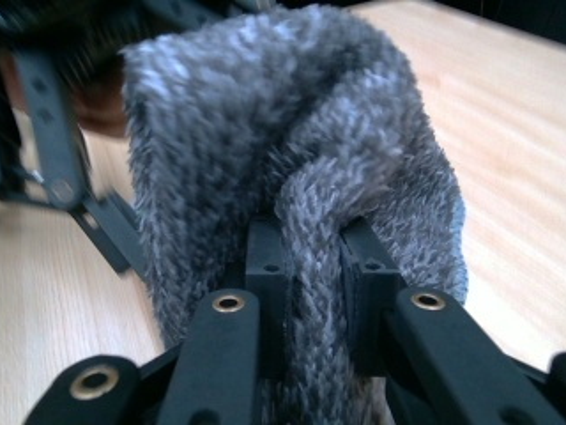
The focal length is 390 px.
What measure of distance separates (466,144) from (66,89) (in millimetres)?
299

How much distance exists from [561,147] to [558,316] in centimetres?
17.1

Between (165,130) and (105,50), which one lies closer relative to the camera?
(165,130)

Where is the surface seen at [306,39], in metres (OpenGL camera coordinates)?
(0.005, 0.036, -0.081)

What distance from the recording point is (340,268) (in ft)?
0.266

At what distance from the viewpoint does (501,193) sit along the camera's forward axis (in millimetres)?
277

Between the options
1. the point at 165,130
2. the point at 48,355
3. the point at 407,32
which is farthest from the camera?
the point at 407,32

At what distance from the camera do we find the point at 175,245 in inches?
3.28

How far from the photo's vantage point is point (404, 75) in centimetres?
9.1

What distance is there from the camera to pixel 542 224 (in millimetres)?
255

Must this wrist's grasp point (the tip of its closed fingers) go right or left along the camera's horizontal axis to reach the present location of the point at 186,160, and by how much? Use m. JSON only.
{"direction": "left", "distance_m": 0.025}

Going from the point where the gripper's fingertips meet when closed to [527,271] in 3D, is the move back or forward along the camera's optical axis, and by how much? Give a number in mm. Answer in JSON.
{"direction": "forward", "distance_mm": 116}

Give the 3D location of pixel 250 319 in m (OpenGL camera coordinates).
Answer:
(-0.005, -0.017, -0.063)

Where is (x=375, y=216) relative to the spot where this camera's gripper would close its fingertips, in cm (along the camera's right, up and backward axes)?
(1.8, 0.5, 1.5)

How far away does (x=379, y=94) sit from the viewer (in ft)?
0.286

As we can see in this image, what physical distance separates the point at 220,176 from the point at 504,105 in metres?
0.370

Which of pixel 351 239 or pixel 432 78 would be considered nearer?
pixel 351 239

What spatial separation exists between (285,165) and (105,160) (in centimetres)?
27.7

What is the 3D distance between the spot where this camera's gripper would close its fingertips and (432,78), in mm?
362

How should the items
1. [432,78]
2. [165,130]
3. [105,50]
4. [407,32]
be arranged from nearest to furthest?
[165,130] < [105,50] < [432,78] < [407,32]

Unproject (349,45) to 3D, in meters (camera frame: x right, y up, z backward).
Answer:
(0.015, 0.037, -0.086)

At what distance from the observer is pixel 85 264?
23.9cm

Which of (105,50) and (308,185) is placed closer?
(308,185)

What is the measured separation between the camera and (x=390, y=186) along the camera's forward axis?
95 millimetres

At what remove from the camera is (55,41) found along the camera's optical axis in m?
0.117

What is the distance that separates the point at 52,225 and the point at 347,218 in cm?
25.1
